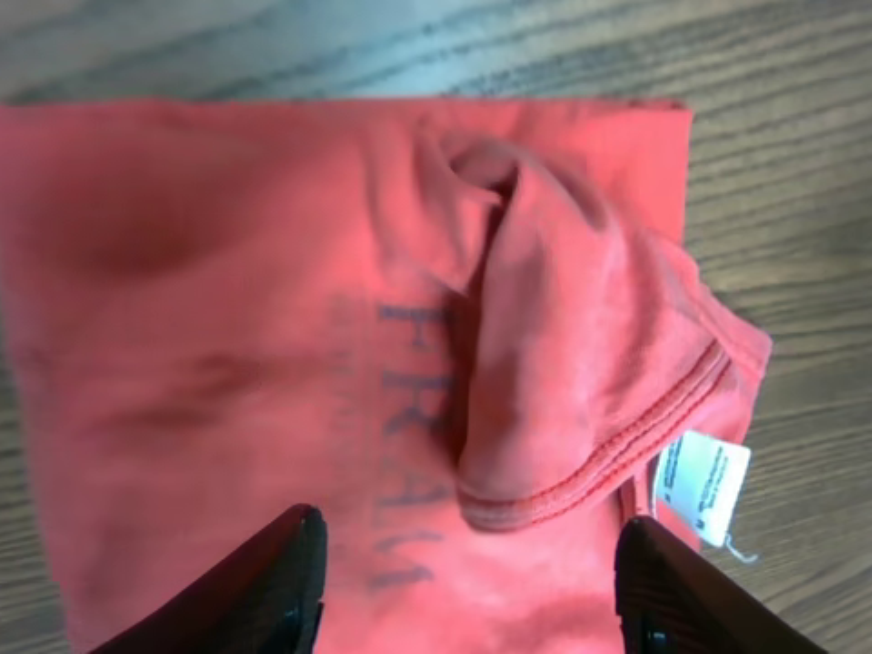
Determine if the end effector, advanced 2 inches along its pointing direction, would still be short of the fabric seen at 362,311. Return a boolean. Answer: True
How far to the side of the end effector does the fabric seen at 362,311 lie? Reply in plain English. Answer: 1.4 inches to the left, more or less.
